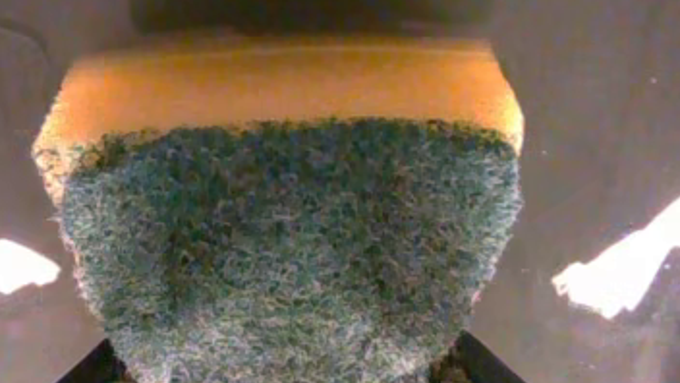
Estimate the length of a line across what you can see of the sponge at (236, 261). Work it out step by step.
Physical span ≈ 5.0 cm
Endpoints: (78, 261), (497, 261)
Span in the image = 497 - 78 = 419 px
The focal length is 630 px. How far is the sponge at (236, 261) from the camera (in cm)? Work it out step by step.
Distance from the camera = focal length × physical span / span in the image = 630 × 5.0 / 419 = 7.5 cm
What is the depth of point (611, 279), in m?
0.10
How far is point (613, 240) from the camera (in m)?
0.10
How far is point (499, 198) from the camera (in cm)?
7.0
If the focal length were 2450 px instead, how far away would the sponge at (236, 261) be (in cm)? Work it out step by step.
Distance from the camera = focal length × physical span / span in the image = 2450 × 5.0 / 419 = 29.2 cm
